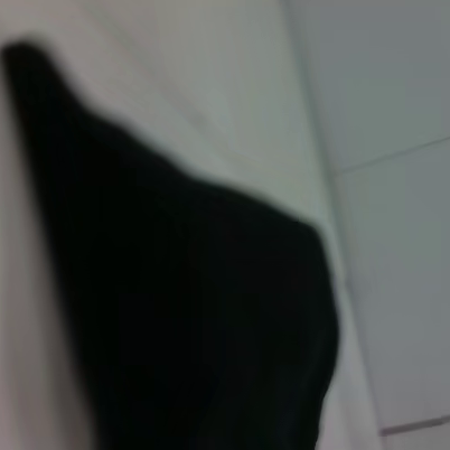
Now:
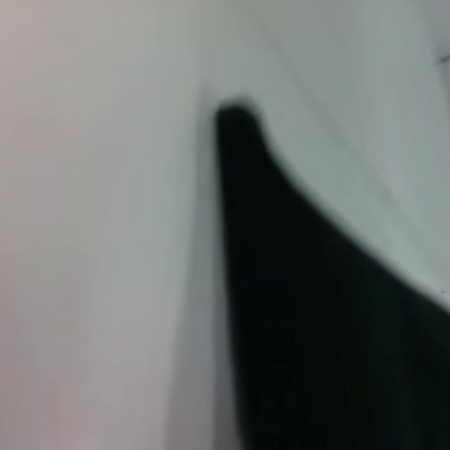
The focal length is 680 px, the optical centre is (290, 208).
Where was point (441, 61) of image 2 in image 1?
out of view
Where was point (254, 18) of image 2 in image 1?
out of view
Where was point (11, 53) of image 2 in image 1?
out of view
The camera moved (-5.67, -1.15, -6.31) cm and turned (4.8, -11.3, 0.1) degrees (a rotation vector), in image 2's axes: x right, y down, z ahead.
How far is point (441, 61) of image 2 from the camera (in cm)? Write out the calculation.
In image 1: out of view, so can't triangulate
Depth by eye ≈ 127.8 cm
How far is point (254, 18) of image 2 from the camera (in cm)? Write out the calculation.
In image 1: out of view, so can't triangulate
Depth by eye ≈ 42.9 cm
